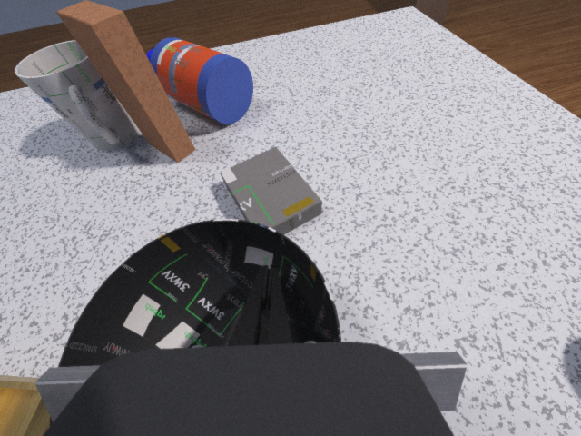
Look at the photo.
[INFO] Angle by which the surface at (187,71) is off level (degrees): 42
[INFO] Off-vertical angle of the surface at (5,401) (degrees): 90
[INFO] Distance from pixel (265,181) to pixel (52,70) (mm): 269
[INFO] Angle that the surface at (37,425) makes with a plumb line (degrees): 0
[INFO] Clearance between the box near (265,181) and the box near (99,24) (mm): 70
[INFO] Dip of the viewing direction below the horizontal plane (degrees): 57
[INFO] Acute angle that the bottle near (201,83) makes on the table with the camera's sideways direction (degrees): 38
